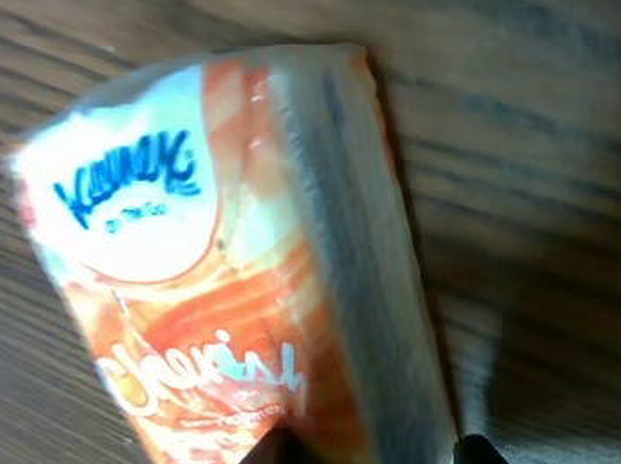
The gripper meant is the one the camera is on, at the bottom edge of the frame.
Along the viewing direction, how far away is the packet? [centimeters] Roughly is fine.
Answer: 7
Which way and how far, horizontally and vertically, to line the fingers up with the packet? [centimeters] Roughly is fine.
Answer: left 2 / up 5
